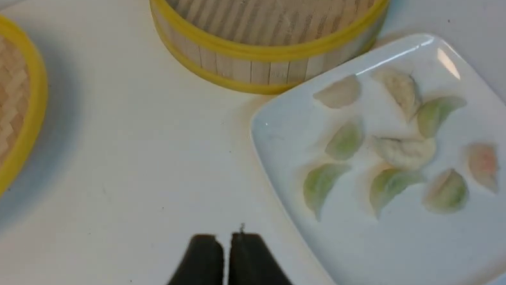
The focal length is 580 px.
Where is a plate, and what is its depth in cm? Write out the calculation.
Pixel: (441, 260)
Opposite edges: (343, 64), (484, 284)
Apparent span = √((484 − 343)² + (284 − 64)²) = 261 px
Actual span ≈ 22.9 cm
Depth = focal length × actual span ÷ apparent span = 580 × 22.9 ÷ 261 = 50.9 cm
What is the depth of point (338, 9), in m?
0.586
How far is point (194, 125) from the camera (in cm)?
56.7
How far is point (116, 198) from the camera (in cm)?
53.4
